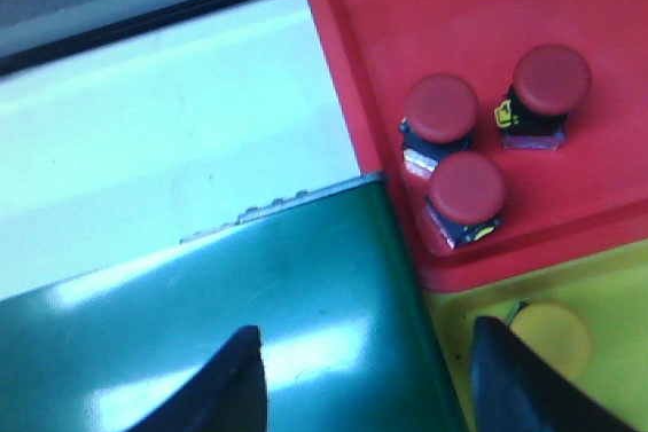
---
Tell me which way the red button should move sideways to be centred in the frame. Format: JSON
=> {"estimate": "left"}
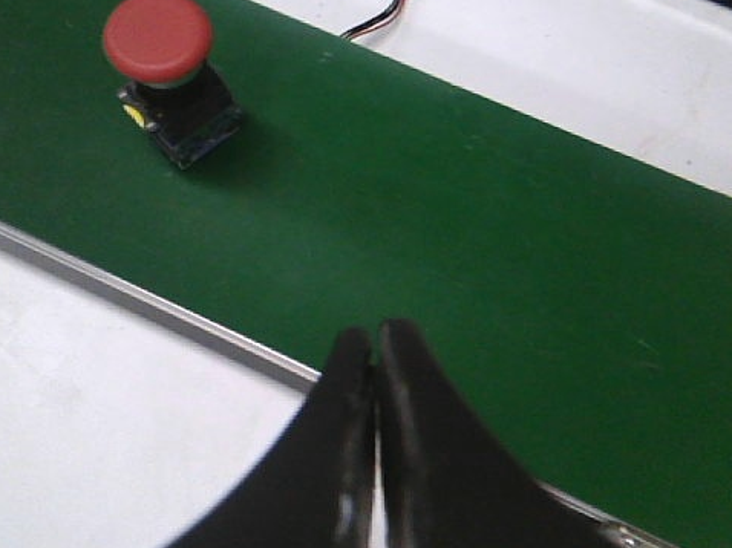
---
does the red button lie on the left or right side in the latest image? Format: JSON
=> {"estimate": "left"}
